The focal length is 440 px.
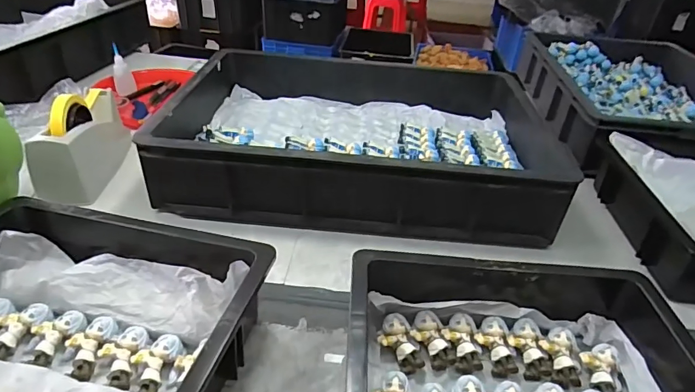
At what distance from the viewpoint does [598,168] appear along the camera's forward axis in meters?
0.72

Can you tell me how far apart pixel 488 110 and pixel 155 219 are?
0.64 metres

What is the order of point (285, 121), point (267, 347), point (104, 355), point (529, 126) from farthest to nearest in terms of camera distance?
1. point (285, 121)
2. point (529, 126)
3. point (267, 347)
4. point (104, 355)

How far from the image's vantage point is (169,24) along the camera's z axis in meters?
2.41

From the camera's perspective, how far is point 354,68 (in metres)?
0.85

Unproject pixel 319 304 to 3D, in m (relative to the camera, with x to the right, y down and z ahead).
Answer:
(-0.033, 0.126, 0.512)

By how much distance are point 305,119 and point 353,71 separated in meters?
0.14

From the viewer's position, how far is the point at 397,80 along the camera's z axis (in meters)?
0.86

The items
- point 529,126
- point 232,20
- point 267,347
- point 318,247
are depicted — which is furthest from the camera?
point 232,20

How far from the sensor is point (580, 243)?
0.62 metres

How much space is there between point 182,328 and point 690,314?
58.2 cm

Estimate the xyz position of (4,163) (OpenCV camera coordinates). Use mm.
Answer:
(-357, -34, 462)

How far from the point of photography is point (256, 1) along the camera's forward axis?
2.19m

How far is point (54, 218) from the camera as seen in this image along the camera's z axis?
500 millimetres

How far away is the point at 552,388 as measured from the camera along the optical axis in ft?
1.33

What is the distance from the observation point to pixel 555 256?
23.75 inches

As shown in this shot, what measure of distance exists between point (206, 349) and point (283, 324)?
14.9 centimetres

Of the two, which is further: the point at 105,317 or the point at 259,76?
the point at 259,76

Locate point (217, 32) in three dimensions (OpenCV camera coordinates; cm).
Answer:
(-68.3, -86.2, 232.4)

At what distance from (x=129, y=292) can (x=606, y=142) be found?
2.337ft

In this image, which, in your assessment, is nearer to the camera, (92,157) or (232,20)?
(92,157)

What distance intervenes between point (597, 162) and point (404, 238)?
1.188ft

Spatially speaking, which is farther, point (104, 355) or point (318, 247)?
point (318, 247)
